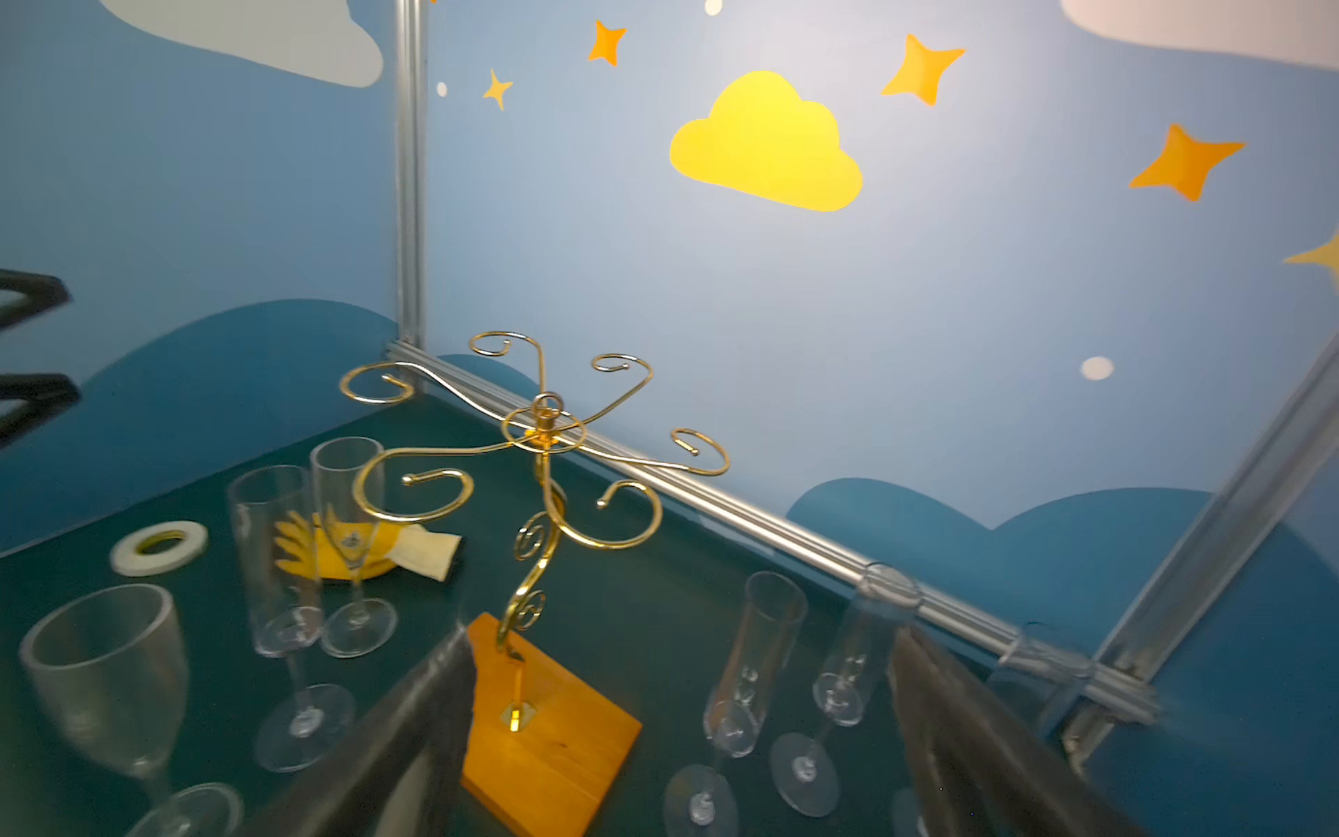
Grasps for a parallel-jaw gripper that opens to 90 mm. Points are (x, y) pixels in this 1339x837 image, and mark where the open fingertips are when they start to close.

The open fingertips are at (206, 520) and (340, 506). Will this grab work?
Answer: Yes

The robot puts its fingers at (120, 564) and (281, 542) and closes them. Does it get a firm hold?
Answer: No

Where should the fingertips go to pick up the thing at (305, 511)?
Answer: [[211, 531], [327, 515]]

